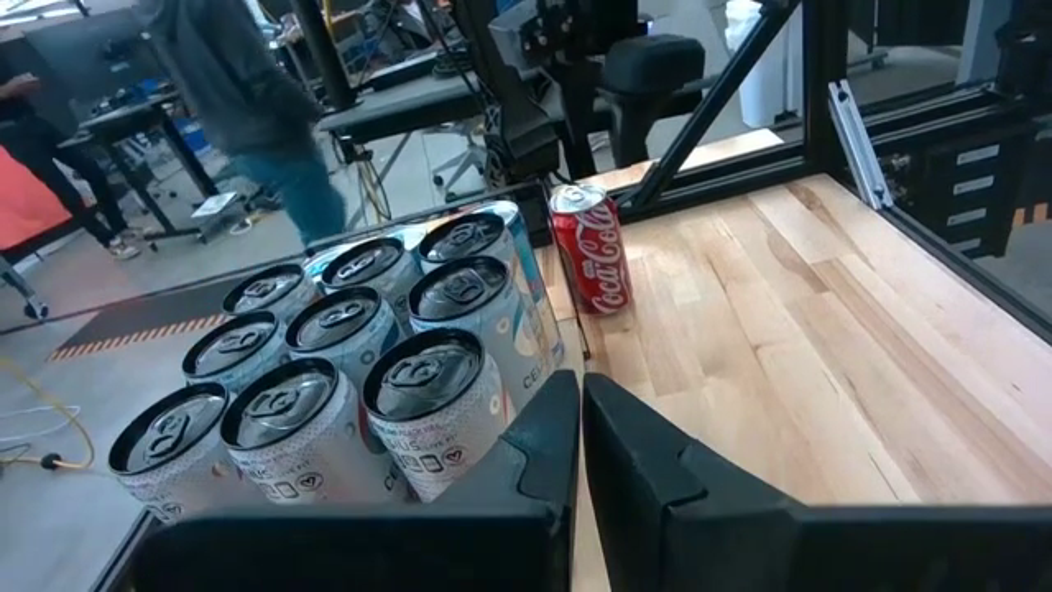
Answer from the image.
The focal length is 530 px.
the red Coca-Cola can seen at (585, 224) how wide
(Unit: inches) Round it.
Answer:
approximately 2 in
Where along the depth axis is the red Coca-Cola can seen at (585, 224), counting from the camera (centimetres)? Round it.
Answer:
approximately 48 cm
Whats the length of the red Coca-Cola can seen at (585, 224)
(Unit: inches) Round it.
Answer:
approximately 5 in
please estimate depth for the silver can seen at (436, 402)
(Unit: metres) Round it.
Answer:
approximately 0.21 m
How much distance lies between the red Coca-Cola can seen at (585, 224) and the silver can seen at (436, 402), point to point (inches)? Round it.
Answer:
approximately 12 in
